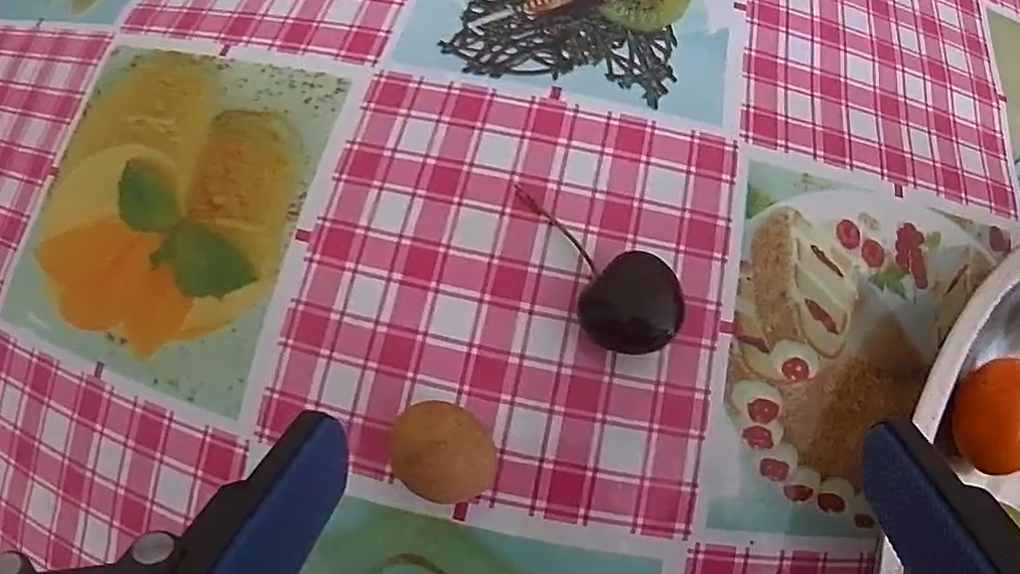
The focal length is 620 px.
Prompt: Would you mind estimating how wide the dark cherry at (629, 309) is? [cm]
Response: 2.7 centimeters

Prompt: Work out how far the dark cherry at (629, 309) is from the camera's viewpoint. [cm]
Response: 15.6 centimeters

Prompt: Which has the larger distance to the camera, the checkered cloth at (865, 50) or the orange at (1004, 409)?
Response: The checkered cloth

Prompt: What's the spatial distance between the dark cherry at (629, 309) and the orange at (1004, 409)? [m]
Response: 0.116 meters

